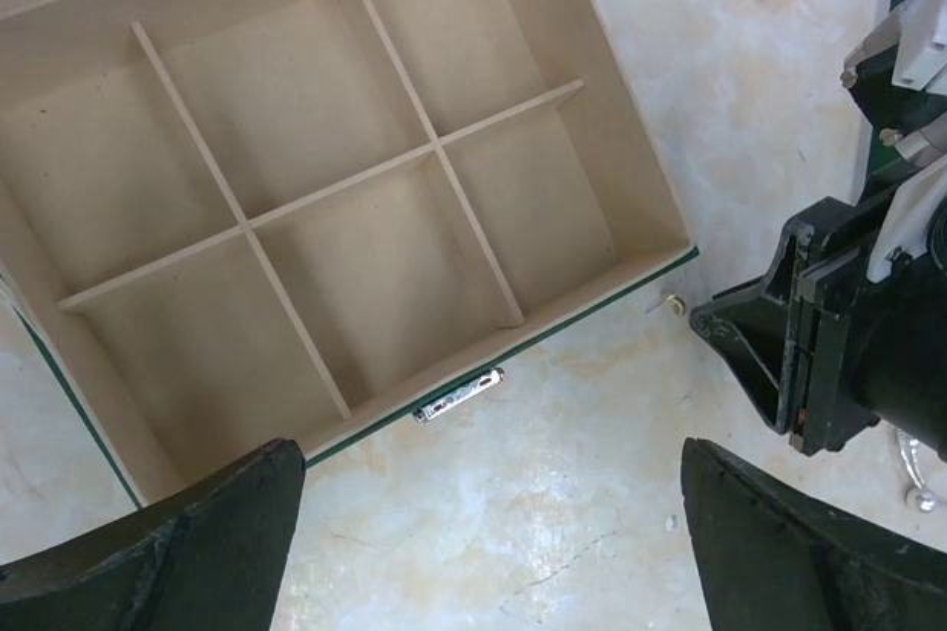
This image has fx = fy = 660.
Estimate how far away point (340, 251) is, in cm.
28.1
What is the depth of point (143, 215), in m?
0.260
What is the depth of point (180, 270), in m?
0.253
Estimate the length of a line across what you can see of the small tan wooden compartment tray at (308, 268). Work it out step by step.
Actual size ≈ 22.4 cm
Edges: (10, 284), (605, 34)
Size in the image = sqrt((605 - 10)^2 + (284 - 34)^2) = 645 px
